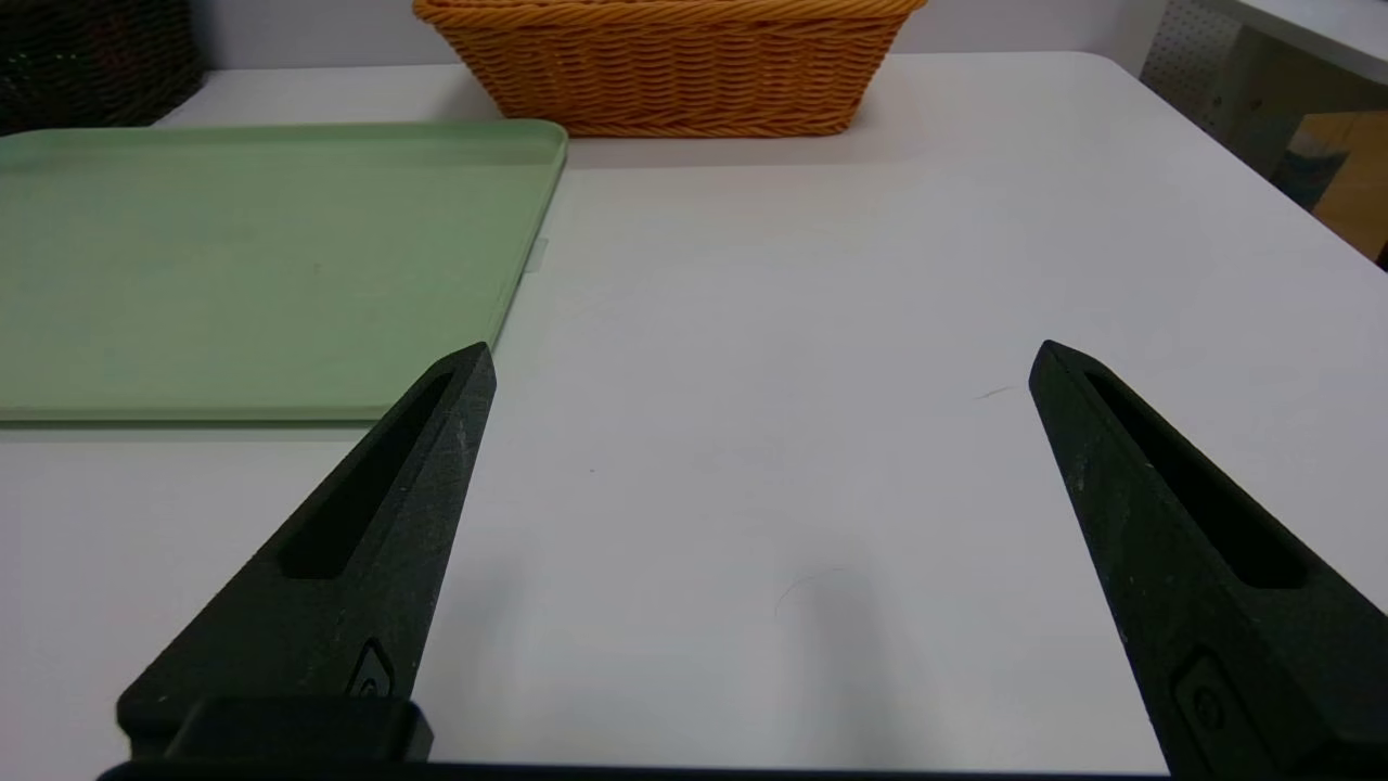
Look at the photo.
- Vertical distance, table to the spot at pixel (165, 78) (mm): 21
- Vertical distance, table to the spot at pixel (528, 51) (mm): 60
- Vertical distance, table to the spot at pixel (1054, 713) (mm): 0
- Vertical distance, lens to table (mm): 186
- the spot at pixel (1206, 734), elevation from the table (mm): 110
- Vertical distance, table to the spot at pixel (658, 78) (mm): 41
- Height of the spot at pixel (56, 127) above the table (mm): 16
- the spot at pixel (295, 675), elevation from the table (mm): 127
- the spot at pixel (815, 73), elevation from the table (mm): 44
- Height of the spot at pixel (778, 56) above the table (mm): 54
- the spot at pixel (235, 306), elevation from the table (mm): 0
